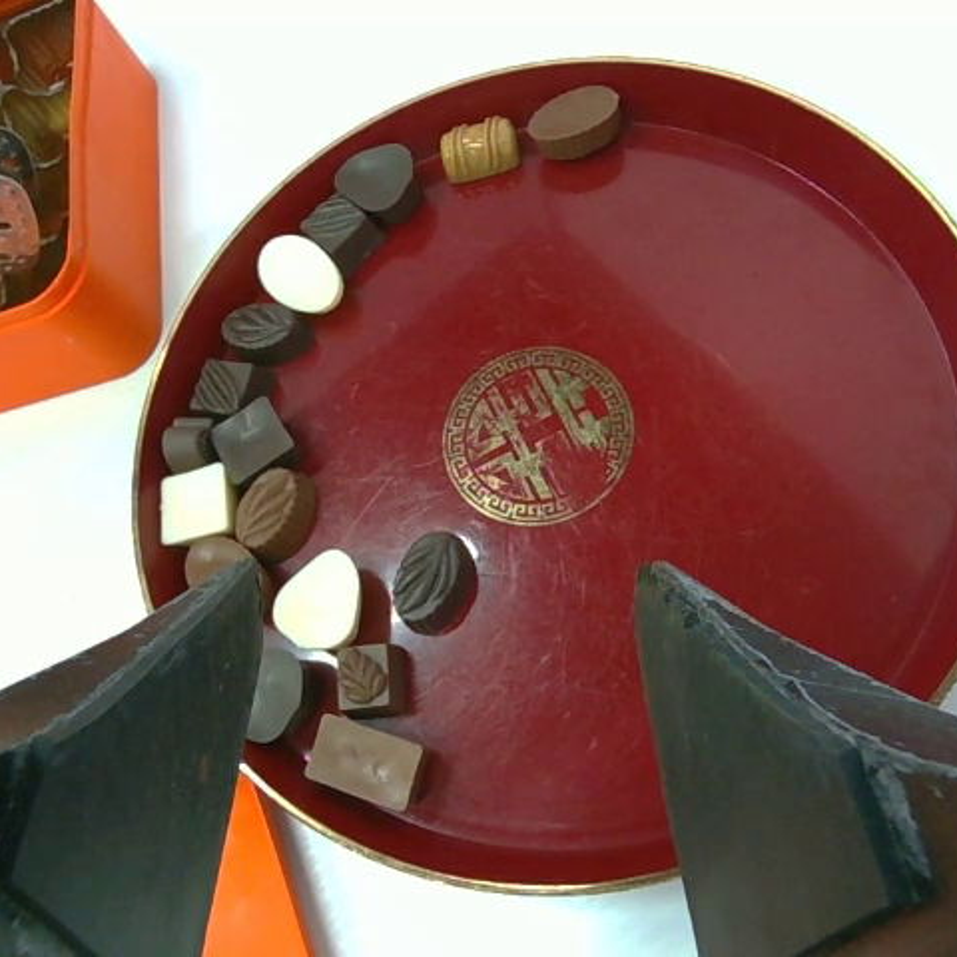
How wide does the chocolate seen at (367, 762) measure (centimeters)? 2.1 centimetres.
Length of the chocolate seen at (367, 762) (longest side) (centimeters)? 3.7 centimetres.
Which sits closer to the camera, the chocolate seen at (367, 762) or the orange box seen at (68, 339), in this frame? The chocolate.
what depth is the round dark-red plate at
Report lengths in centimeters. 31.1 centimetres.
